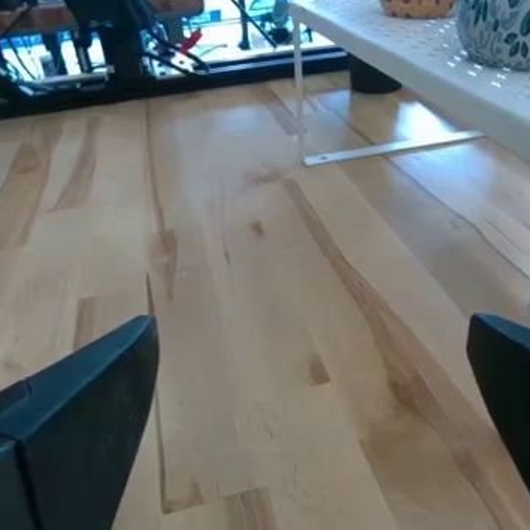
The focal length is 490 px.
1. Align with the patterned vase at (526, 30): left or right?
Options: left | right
right
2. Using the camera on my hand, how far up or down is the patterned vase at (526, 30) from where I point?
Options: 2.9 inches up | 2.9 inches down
2.9 inches up
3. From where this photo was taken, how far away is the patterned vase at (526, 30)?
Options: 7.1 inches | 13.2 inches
7.1 inches
